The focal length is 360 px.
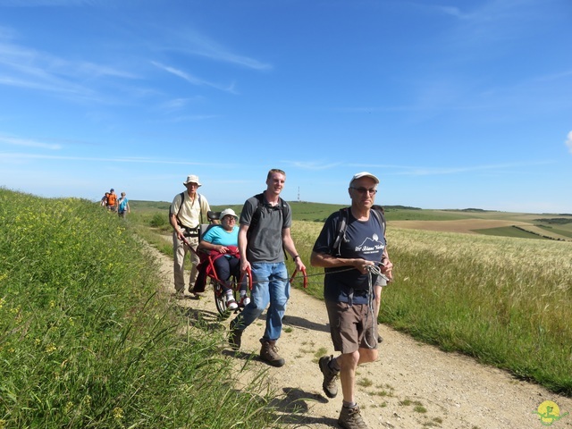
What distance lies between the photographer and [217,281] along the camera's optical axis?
5.79m

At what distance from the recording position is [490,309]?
5.96 meters

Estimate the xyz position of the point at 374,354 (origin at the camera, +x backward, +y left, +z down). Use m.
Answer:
(-3.46, -0.84, 1.33)

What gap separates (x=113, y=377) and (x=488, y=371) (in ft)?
14.2

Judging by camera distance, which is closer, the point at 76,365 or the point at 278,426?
the point at 76,365

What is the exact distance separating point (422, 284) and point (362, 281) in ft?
16.0

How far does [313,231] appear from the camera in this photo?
2566 centimetres

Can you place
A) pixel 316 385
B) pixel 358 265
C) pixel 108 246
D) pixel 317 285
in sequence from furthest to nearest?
1. pixel 317 285
2. pixel 108 246
3. pixel 316 385
4. pixel 358 265

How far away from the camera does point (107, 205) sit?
19984 mm

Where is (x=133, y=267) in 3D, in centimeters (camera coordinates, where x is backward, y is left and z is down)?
(-514, 215, 75)

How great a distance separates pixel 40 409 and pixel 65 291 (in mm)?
1905

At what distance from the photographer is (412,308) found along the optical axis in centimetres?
625

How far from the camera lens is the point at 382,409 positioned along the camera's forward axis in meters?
3.62

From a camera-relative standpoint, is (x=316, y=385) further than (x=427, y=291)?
No

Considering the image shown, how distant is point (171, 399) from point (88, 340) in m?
0.86

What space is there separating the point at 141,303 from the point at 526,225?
247ft

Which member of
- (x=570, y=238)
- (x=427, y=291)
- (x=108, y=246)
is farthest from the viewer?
(x=570, y=238)

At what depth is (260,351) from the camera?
4695 millimetres

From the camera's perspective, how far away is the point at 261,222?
15.0 feet

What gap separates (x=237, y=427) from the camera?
7.52 feet

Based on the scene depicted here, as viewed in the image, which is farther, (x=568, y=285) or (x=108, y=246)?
(x=568, y=285)

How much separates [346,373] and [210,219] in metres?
4.31

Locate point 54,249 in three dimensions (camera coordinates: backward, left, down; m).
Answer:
(-4.48, 2.84, 0.43)
